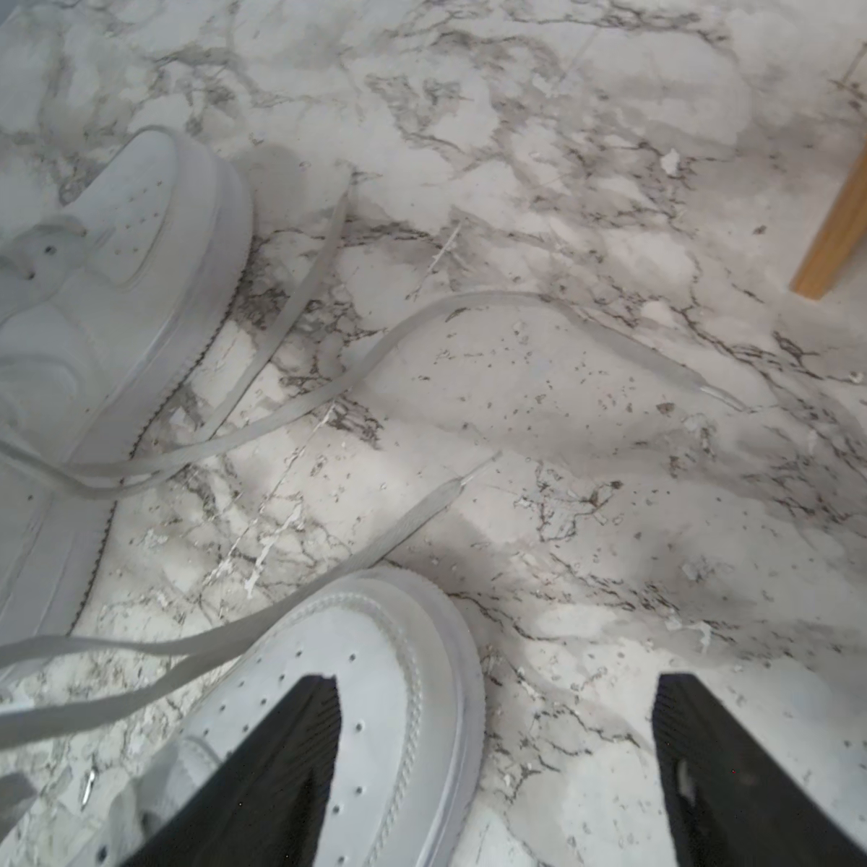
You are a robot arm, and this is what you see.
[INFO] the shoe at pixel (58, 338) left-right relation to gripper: left
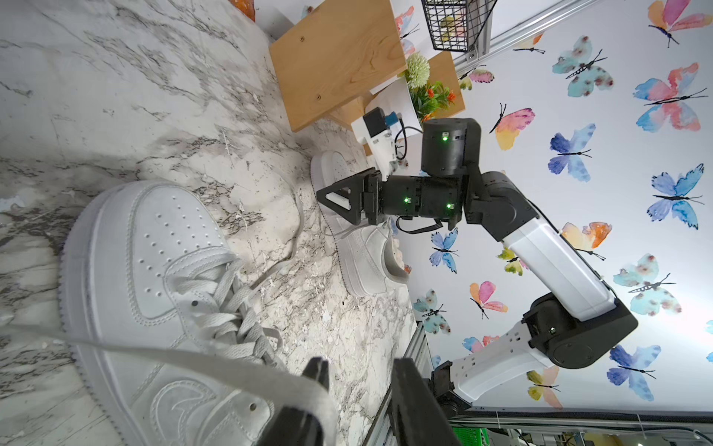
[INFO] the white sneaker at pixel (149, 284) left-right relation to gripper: left
